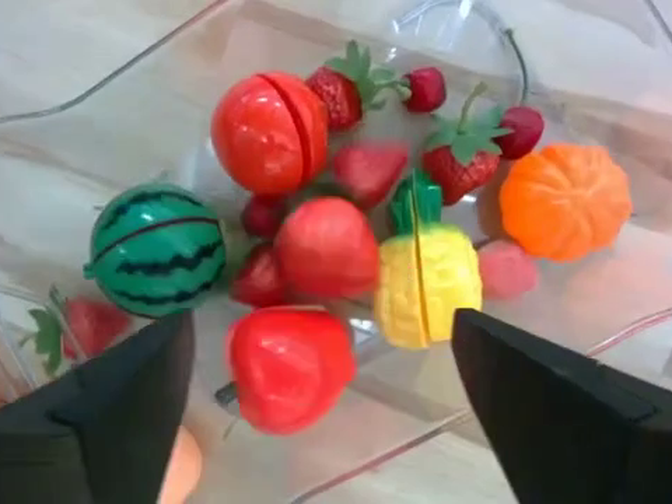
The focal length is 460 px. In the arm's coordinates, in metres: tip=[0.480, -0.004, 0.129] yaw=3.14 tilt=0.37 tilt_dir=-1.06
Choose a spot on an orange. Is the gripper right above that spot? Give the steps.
Orange: at (566, 199)
Going straight down, the gripper lands at: (358, 285)
Offset right in the image ≈ 0.085 m
Offset up in the image ≈ 0.037 m
Image right, in the arm's axes = (cos(yaw), sin(yaw)) = (cos(3.14), sin(3.14)) = (-1.000, 0.002)
Image up, in the arm's axes = (-sin(yaw), cos(yaw)) = (-0.002, -1.000)
Move = offset right × image right + offset up × image up = 0.085 × (-1.000, 0.002) + 0.037 × (-0.002, -1.000) = (-0.085, -0.037) m
Goal = tip + move = (0.480, -0.004) + (-0.085, -0.037) = (0.395, -0.041) m
Length of the move = √((-0.085)² + (-0.037)²) = 0.093 m
Lined up (within 0.02 m)? 0.093 ≥ 0.02, so no
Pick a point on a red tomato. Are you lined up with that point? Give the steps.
Red tomato: at (272, 133)
Going straight down, the gripper lands at: (358, 285)
Offset right in the image ≈ -0.036 m
Offset up in the image ≈ 0.064 m
Image right, in the arm's axes = (cos(yaw), sin(yaw)) = (cos(3.14), sin(3.14)) = (-1.000, 0.002)
Image up, in the arm's axes = (-sin(yaw), cos(yaw)) = (-0.002, -1.000)
Move = offset right × image right + offset up × image up = -0.036 × (-1.000, 0.002) + 0.064 × (-0.002, -1.000) = (0.036, -0.064) m
Goal = tip + move = (0.480, -0.004) + (0.036, -0.064) = (0.516, -0.068) m
Length of the move = √(0.036² + (-0.064)²) = 0.073 m
Lined up (within 0.02 m)? 0.073 ≥ 0.02, so no
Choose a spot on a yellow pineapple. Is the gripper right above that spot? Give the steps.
Yellow pineapple: at (427, 280)
Going straight down, the gripper lands at: (358, 285)
Offset right in the image ≈ 0.029 m
Offset up in the image ≈ 0.003 m
Image right, in the arm's axes = (cos(yaw), sin(yaw)) = (cos(3.14), sin(3.14)) = (-1.000, 0.002)
Image up, in the arm's axes = (-sin(yaw), cos(yaw)) = (-0.002, -1.000)
Move = offset right × image right + offset up × image up = 0.029 × (-1.000, 0.002) + 0.003 × (-0.002, -1.000) = (-0.029, -0.003) m
Goal = tip + move = (0.480, -0.004) + (-0.029, -0.003) = (0.451, -0.007) m
Length of the move = √((-0.029)² + (-0.003)²) = 0.029 m
Lined up (within 0.02 m)? 0.029 ≥ 0.02, so no
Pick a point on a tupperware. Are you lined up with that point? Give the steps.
Tupperware: at (14, 140)
Going straight down, the gripper lands at: (358, 285)
Offset right in the image ≈ -0.200 m
Offset up in the image ≈ 0.076 m
Image right, in the arm's axes = (cos(yaw), sin(yaw)) = (cos(3.14), sin(3.14)) = (-1.000, 0.002)
Image up, in the arm's axes = (-sin(yaw), cos(yaw)) = (-0.002, -1.000)
Move = offset right × image right + offset up × image up = -0.200 × (-1.000, 0.002) + 0.076 × (-0.002, -1.000) = (0.200, -0.076) m
Goal = tip + move = (0.480, -0.004) + (0.200, -0.076) = (0.680, -0.080) m
Length of the move = √(0.200² + (-0.076)²) = 0.214 m
Lined up (within 0.02 m)? 0.214 ≥ 0.02, so no
